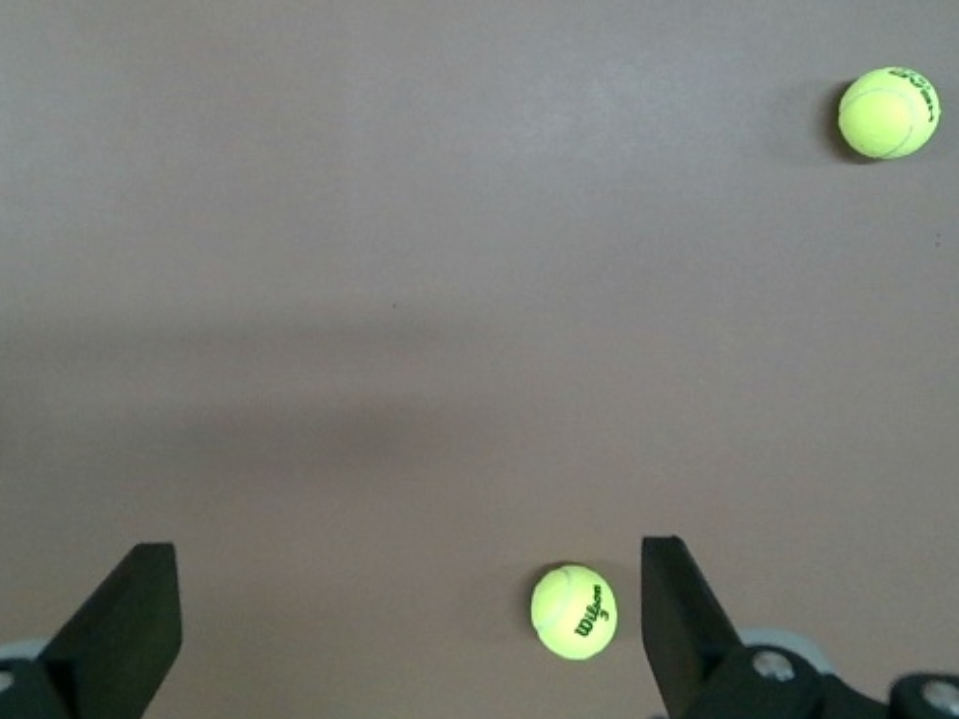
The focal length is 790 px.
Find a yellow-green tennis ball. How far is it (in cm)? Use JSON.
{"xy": [890, 108], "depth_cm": 55.8}
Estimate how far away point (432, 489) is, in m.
0.654
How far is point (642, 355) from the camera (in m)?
0.638
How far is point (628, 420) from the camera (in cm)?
64.3
